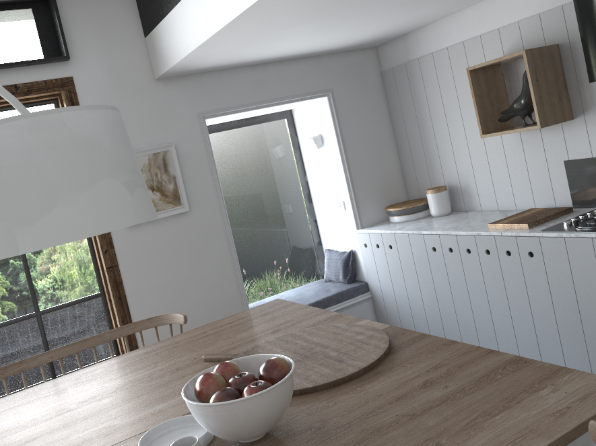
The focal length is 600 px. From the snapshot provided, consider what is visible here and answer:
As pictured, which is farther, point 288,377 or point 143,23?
point 143,23

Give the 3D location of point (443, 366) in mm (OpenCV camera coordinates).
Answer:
(435, 428, 1830)

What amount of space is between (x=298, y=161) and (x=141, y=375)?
10.1 ft

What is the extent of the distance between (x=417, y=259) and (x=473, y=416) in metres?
2.72

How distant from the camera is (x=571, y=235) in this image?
10.2 ft

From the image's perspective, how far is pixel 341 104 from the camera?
4.67 metres

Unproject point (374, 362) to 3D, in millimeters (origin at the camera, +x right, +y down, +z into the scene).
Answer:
(242, 441, 1936)

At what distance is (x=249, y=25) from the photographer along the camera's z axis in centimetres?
296

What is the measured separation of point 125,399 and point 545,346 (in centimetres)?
238

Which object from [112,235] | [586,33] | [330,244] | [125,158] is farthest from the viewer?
[330,244]

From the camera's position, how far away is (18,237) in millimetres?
1219

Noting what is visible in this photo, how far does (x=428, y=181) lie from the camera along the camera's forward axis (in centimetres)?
472

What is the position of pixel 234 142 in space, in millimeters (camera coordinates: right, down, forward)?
(-530, -661, 4861)

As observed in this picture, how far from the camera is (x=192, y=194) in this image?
13.3ft

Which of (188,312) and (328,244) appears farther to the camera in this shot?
(328,244)

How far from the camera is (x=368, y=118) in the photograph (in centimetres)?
479

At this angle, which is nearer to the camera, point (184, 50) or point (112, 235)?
point (184, 50)

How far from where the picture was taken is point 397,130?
487 cm

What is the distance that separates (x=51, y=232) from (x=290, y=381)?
733mm

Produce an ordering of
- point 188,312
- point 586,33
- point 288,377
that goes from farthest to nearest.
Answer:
point 188,312, point 586,33, point 288,377

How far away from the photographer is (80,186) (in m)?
1.26

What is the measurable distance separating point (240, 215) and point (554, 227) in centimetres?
246

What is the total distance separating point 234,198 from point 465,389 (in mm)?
3416
